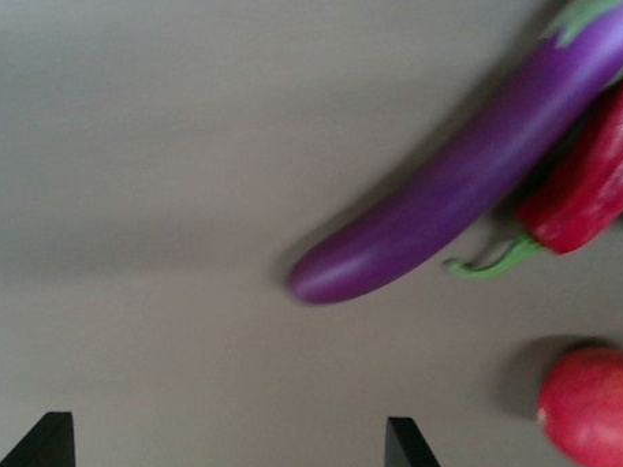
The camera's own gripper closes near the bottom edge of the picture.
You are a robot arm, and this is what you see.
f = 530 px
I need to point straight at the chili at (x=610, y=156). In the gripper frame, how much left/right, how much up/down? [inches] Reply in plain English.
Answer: Shift 6.8 in right and 3.8 in up.
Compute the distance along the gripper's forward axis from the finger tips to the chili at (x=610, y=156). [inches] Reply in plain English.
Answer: It's 3.5 in.
